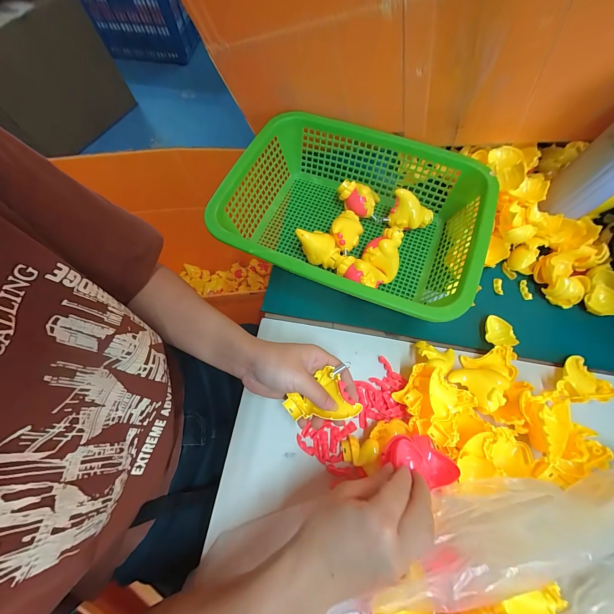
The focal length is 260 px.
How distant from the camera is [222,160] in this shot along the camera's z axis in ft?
1.960

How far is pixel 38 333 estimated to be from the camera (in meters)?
0.189

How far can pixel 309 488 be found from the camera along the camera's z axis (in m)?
0.305

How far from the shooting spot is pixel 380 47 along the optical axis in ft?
1.203

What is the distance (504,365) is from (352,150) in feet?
1.268

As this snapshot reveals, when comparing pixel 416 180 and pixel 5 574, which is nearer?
pixel 5 574

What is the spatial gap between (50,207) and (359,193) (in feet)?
1.206

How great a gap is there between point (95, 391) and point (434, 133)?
54.6 centimetres

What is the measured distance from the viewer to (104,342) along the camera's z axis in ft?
0.735

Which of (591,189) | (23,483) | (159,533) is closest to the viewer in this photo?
(23,483)

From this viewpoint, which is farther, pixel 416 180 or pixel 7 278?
pixel 416 180

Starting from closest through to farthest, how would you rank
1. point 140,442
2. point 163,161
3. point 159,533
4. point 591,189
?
point 140,442
point 159,533
point 591,189
point 163,161

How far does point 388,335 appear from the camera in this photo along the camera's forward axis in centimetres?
37.4

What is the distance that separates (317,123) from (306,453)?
47.1 centimetres

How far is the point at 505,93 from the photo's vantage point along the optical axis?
35.1cm

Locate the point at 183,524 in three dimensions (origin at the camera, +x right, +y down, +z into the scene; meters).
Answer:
(-0.148, 0.261, 0.317)

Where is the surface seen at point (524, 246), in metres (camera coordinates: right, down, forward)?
(0.323, -0.090, 0.392)

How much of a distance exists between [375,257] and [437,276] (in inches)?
3.65

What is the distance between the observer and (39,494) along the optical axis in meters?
0.181

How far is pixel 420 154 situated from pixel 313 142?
0.557ft

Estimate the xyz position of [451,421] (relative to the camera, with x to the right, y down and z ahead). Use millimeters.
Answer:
(170, 134, 309)

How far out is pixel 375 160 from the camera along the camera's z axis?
424mm
